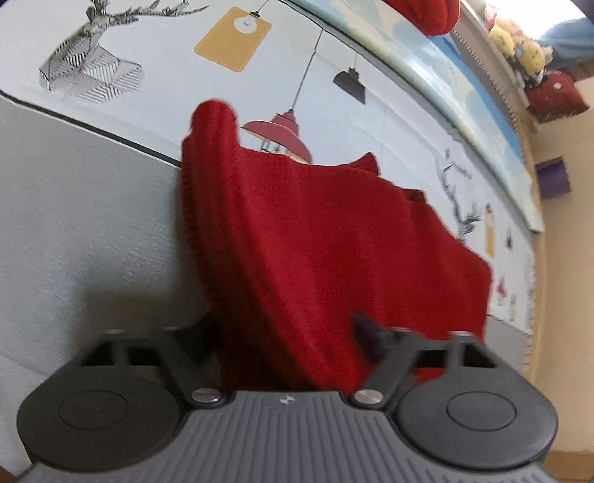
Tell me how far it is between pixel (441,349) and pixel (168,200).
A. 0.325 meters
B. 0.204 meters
B

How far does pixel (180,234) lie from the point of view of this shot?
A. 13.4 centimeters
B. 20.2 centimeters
B

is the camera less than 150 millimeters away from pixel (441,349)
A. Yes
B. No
A

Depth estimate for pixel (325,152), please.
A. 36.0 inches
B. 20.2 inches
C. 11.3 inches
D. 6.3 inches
C

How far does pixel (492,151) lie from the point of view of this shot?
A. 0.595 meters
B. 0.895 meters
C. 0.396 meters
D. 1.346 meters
A

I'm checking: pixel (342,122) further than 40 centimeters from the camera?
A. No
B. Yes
A

